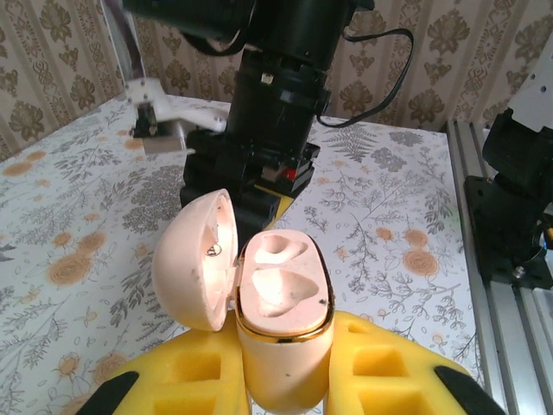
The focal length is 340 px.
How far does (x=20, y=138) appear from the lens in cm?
60.6

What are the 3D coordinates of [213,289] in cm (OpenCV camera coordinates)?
(-1.5, 1.8, 7.6)

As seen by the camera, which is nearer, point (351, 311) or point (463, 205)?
point (351, 311)

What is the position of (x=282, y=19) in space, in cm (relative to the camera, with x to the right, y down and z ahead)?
(0.2, -10.6, 18.8)

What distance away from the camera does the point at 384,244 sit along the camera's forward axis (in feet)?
1.354

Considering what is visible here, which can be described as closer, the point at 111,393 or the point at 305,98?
the point at 111,393

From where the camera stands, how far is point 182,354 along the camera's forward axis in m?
0.068

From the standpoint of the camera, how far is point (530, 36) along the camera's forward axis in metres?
0.556

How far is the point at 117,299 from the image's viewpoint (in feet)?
1.140

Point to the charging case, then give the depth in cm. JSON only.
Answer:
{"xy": [282, 332], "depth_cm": 6.5}

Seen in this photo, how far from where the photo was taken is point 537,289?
1.187 feet

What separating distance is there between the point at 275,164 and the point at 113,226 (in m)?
0.320

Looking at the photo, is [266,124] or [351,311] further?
[351,311]

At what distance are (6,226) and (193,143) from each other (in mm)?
379

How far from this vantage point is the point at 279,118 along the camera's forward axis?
20.6cm

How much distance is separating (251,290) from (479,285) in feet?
1.221

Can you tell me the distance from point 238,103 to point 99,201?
0.348 metres

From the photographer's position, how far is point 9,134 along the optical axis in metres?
0.585
